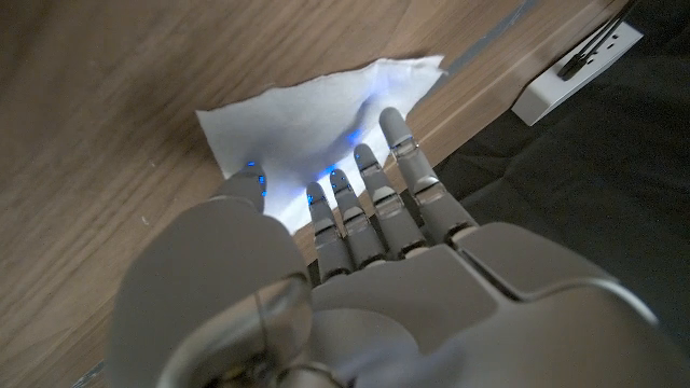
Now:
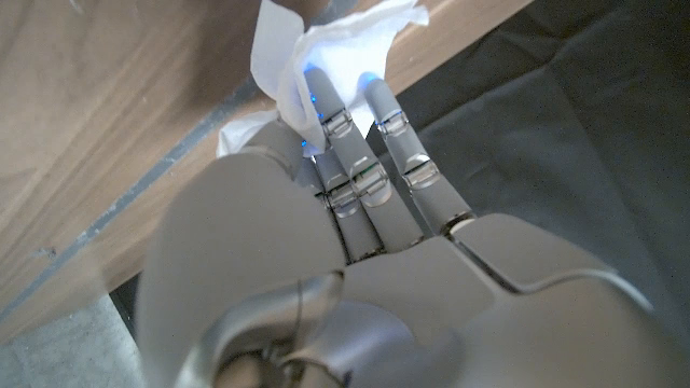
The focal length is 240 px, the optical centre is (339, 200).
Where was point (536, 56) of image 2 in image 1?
[492, 171]
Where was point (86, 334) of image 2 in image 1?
out of view
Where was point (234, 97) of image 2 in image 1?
hidden
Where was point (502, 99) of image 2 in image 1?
[474, 205]
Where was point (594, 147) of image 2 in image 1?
[565, 240]
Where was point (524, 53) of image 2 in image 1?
[481, 169]
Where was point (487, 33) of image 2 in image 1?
[449, 157]
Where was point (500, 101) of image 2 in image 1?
[473, 207]
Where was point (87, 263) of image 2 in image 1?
out of view
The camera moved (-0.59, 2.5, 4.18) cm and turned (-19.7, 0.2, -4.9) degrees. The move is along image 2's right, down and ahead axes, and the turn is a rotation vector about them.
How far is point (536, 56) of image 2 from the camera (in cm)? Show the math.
In image 1: (492, 171)
Lens distortion: small, but non-square pixels can throw off triangulation
Depth: about 34.1 cm
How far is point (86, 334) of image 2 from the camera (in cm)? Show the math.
In image 1: out of view, so can't triangulate
Depth: about 70.0 cm
